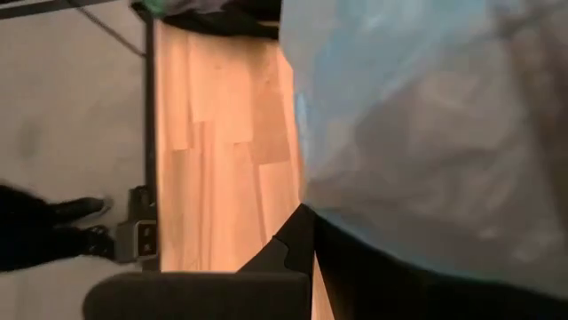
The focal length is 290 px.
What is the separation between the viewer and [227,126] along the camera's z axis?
0.40 m

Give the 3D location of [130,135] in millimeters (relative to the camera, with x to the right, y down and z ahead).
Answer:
(-718, -124, 1334)

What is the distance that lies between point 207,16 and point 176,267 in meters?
0.35

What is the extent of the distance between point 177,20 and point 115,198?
109.1 cm

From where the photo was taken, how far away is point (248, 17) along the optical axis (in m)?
0.41

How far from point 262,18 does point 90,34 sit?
5.013 ft

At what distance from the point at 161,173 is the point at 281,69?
0.734 ft

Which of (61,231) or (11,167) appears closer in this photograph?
(61,231)

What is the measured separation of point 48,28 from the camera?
1.52m

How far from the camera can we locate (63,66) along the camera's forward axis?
145.9cm

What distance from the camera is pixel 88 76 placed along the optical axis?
1432 mm

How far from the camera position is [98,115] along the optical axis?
4.516 feet

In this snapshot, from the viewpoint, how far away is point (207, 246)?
36.8 cm

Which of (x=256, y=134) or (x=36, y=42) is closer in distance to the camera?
(x=256, y=134)

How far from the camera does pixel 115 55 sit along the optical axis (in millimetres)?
1443

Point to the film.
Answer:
(355, 223)

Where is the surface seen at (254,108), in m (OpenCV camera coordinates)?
(-0.043, -0.075, 0.404)
